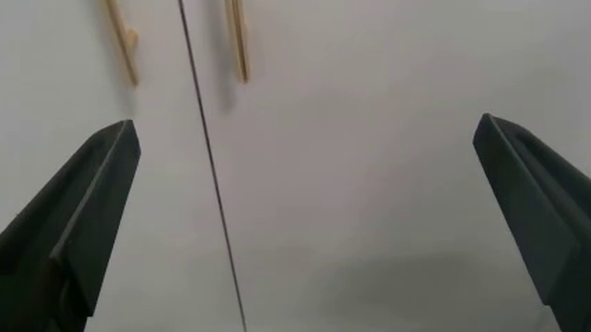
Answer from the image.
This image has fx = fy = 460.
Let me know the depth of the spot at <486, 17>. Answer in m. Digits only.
0.314
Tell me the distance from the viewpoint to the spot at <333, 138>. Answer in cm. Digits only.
38.3
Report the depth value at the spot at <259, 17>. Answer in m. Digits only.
0.302
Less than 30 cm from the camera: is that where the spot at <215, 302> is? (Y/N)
N
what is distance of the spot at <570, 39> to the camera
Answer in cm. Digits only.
33.0
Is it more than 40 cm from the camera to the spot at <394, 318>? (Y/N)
Y
